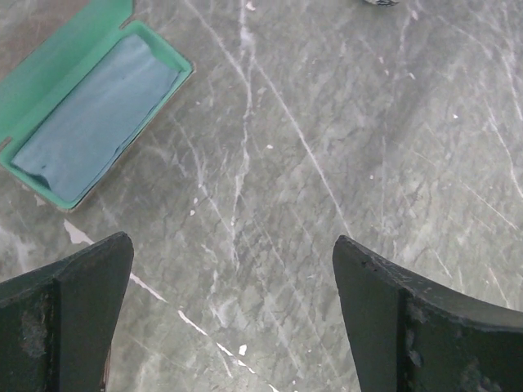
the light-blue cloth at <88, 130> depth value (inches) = 10.8
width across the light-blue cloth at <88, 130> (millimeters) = 59
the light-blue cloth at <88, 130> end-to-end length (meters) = 0.138
